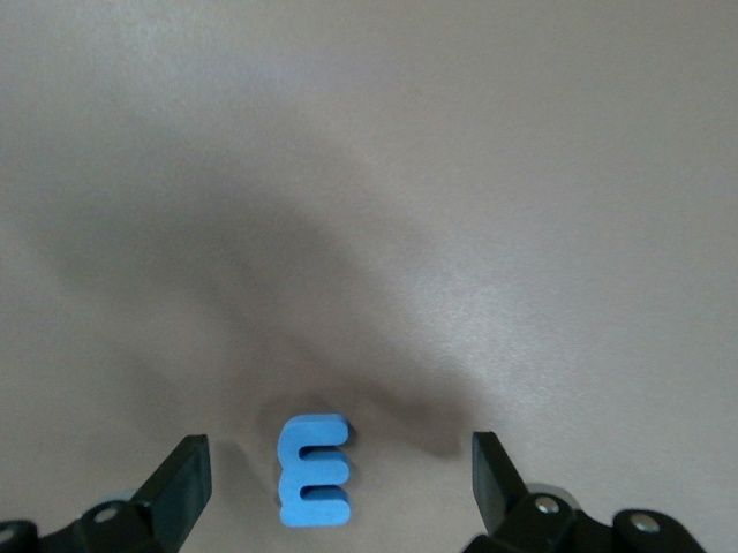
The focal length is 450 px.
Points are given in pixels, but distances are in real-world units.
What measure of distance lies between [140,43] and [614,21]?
0.167m

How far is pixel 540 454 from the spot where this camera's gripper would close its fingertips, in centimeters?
7.4

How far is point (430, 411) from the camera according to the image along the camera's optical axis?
0.530 feet

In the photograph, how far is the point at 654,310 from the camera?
164mm

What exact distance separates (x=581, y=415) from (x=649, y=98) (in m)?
0.119

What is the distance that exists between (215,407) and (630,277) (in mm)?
158

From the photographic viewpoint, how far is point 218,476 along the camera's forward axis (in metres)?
0.159

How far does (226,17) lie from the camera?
15.3 centimetres

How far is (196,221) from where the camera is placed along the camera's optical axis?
155 millimetres

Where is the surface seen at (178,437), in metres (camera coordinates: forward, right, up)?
(0.157, -0.069, -0.056)

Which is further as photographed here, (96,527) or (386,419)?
(386,419)

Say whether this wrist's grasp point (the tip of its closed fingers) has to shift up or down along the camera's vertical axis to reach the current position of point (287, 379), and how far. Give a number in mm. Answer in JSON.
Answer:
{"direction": "up", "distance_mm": 24}

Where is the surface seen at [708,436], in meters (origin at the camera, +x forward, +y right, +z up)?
(0.167, 0.128, -0.060)

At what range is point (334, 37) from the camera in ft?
0.508

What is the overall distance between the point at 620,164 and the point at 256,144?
0.131m

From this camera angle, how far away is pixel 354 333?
159 mm

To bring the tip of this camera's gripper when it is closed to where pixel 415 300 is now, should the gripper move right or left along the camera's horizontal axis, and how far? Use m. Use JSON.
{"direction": "right", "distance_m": 0.027}

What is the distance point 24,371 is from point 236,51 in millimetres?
133

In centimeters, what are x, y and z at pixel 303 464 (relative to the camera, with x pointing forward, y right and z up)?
(15.3, -2.3, -6.4)

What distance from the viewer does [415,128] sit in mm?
157

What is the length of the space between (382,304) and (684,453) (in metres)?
0.128

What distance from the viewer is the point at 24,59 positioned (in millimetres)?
150

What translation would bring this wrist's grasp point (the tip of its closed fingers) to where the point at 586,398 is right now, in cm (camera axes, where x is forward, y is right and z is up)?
(0.1, 9.0, 1.5)

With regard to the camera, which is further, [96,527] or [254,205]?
[254,205]

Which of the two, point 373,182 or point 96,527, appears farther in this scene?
point 373,182
